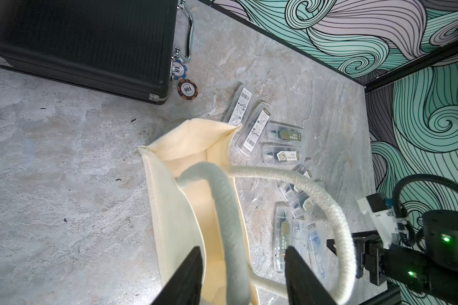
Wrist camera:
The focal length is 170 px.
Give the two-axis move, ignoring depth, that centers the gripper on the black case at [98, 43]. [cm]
Left 20.8cm, then up 10.9cm
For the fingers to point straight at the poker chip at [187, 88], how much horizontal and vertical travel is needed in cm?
Left 11.6cm, then up 4.0cm
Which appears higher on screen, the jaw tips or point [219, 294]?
The jaw tips
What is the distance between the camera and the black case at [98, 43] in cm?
Approx. 24.7cm
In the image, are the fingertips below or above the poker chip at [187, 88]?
Below
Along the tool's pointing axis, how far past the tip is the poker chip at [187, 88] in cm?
Approx. 31.5cm
